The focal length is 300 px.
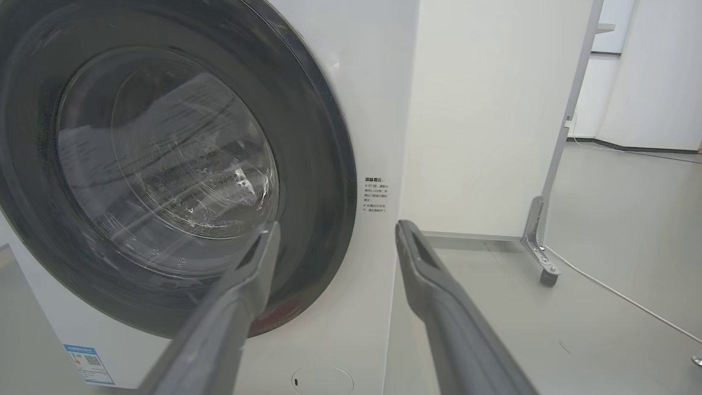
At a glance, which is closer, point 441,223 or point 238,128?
point 238,128

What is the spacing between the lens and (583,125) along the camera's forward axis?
2549 mm

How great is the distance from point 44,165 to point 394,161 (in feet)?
1.43

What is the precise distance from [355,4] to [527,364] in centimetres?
76.4

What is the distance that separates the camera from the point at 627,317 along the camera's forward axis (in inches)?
30.56

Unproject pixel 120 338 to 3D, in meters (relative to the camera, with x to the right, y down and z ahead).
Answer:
(-0.383, 0.234, 0.469)

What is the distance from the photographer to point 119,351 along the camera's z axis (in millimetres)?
485

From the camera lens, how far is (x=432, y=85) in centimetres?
85.3

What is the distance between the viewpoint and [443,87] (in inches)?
33.62

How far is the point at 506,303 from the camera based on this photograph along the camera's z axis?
0.83 meters

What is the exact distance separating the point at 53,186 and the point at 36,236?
0.08 metres

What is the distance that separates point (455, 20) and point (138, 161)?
811 mm

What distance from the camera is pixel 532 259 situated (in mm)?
1047

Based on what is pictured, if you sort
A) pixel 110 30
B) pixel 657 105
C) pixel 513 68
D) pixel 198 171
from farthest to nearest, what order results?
pixel 657 105
pixel 513 68
pixel 198 171
pixel 110 30

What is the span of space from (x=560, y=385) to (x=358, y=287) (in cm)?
54.0

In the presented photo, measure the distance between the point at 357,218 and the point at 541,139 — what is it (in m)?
0.81

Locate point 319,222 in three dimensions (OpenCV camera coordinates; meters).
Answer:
(-0.037, 0.030, 0.346)

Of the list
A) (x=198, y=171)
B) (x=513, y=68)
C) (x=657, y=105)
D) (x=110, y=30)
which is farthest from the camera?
(x=657, y=105)

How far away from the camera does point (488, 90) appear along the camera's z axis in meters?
0.85

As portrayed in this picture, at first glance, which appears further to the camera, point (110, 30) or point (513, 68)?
point (513, 68)

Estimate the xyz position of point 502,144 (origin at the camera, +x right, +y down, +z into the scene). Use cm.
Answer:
(46.8, -16.4, 91.1)

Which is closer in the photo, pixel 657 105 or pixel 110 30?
pixel 110 30

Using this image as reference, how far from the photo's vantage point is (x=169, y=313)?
40.7 cm
